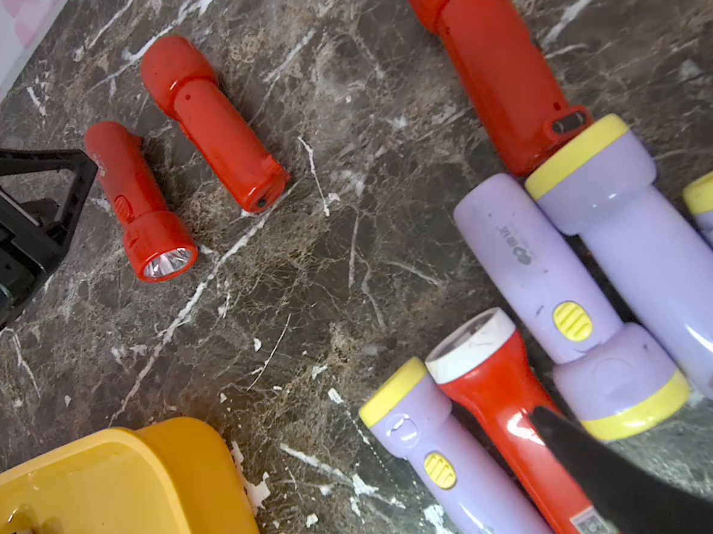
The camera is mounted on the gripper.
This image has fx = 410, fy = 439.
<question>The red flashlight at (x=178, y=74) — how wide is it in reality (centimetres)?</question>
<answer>3.4</answer>
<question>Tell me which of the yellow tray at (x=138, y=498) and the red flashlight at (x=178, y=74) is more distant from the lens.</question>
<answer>yellow tray</answer>
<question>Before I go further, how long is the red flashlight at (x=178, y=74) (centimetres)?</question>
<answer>12.6</answer>
